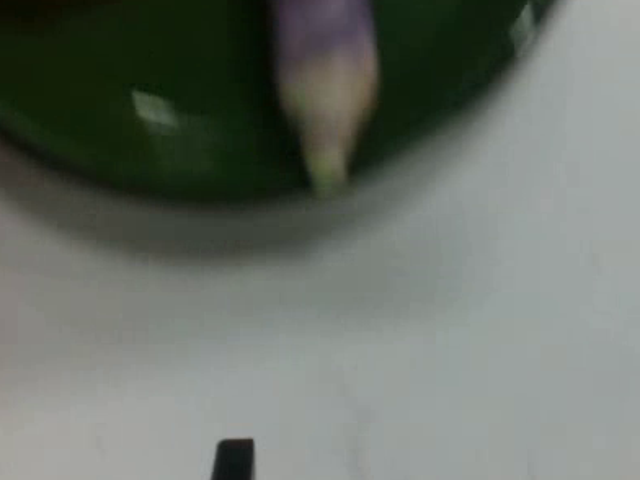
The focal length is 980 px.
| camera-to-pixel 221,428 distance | 30.8 centimeters. |
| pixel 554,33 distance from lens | 31.7 centimeters. |
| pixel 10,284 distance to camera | 31.3 centimeters. |
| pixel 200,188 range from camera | 28.6 centimeters. |
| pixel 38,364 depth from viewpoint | 31.1 centimeters. |
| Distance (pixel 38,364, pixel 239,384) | 6.4 centimeters. |
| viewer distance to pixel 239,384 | 30.9 centimeters. |
